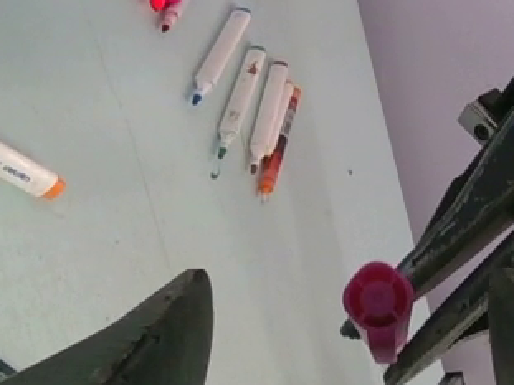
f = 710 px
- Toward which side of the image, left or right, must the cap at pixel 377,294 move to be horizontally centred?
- Left.
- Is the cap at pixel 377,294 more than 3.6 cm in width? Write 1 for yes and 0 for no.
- 0
